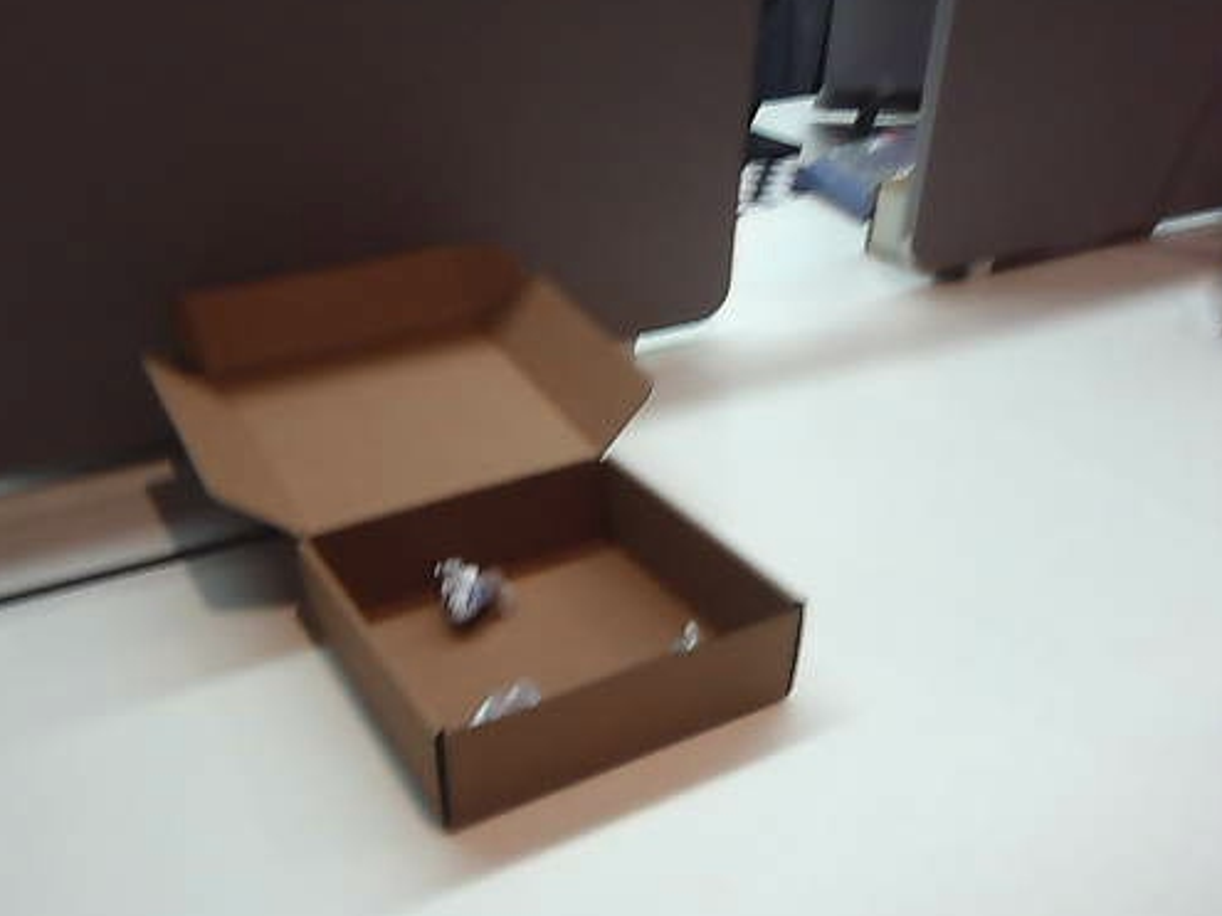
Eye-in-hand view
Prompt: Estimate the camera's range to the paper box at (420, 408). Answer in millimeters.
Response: approx. 734 mm

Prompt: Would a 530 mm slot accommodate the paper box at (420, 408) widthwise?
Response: yep

